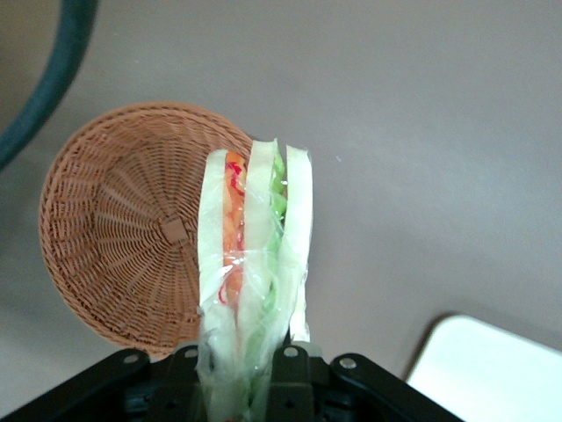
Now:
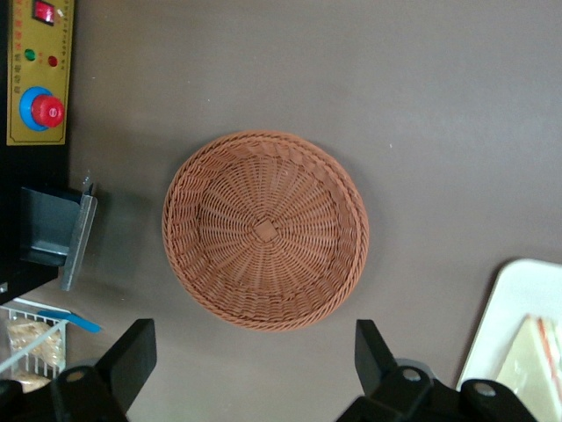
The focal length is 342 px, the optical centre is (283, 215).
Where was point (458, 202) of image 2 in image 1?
[403, 239]
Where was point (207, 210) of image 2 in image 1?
[108, 193]
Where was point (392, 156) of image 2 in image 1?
[338, 171]
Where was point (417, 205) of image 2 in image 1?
[358, 233]
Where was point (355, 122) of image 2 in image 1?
[303, 123]
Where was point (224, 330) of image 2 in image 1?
[104, 347]
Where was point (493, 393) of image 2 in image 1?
on the gripper
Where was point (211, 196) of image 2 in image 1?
[116, 177]
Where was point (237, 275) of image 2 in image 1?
[131, 281]
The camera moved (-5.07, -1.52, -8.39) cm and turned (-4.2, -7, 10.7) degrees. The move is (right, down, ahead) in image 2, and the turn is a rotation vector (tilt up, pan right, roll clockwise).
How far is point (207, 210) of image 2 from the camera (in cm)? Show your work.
Match in image 1: (108, 193)
Lens distortion: small
Without the rotation = (108, 193) rotated by (4.2, 7, -10.7) degrees = (154, 197)
Disparity in x = 154 - 207 = -53 px
Pixels from centre = 154 - 283 = -129 px
Depth = (focal length * move right - pixels from centre * move ahead) / disparity = (342 * (-5.07) - (-129) * (-8.39)) / (-53) = (-1733.94 - 1082.31) / (-53) = -2816.25 / (-53) = 53.1 cm
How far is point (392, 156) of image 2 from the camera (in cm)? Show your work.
Match in image 1: (338, 171)
Lens distortion: small
Without the rotation = (338, 171) rotated by (4.2, 7, -10.7) degrees = (371, 130)
Disparity in y = 130 - 156 = -26 px
Pixels from centre = 130 - 215 = -85 px
Depth = (focal length * move down - pixels from centre * move ahead) / disparity = (342 * (-1.52) - (-85) * (-8.39)) / (-26) = (-519.84 - 713.15) / (-26) = -1232.99 / (-26) = 47.4 cm
